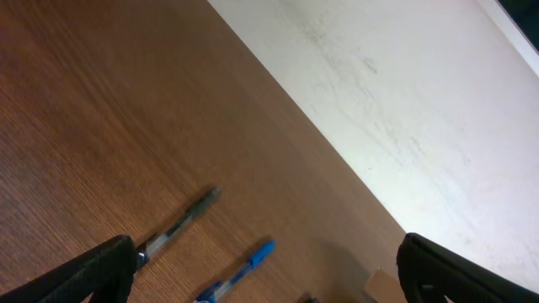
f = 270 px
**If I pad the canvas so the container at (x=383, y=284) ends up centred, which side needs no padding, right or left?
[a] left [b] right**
[a]

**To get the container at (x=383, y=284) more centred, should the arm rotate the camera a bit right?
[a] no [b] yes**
[b]

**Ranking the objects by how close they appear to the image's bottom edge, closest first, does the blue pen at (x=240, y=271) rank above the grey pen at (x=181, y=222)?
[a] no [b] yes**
[b]

